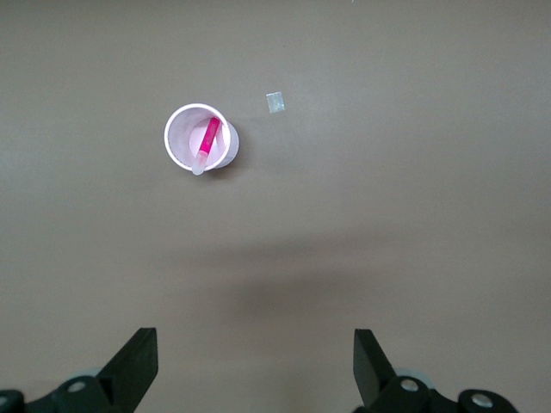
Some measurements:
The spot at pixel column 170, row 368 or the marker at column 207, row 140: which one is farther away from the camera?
The spot at pixel column 170, row 368
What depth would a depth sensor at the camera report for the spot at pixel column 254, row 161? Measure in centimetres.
Approx. 53.5 centimeters
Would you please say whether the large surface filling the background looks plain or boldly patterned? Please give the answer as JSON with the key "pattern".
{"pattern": "plain"}
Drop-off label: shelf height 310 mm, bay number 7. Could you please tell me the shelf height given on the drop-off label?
310 mm
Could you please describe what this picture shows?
A white cup with a pink, pen-like object in it sits on a plain greyish-beige surface near a small pale square, with two dark gripper fingers at the bottom edge.
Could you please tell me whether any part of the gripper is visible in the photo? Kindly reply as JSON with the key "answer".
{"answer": "yes"}
